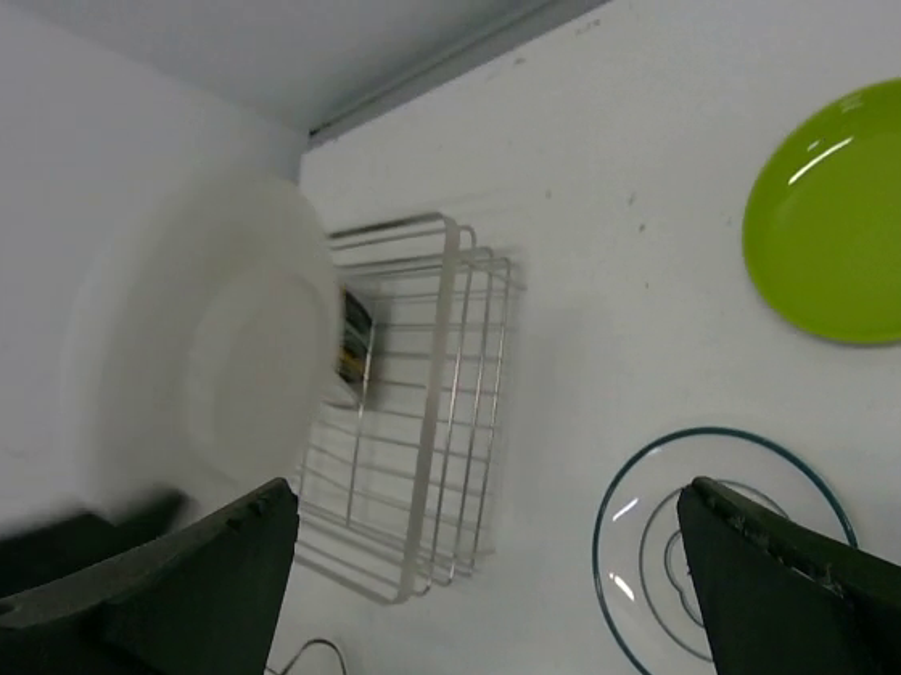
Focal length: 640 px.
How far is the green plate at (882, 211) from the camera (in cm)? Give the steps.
Actual size ≈ 15.2 cm
Opposite edges: (872, 85), (872, 344)
Apparent size = 344 - 85 = 259 px
Depth = focal length × actual size / apparent size = 640 × 15.2 / 259 = 37.6 cm
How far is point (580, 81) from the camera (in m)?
0.541
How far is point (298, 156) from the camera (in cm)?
89.1
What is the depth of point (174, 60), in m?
0.808
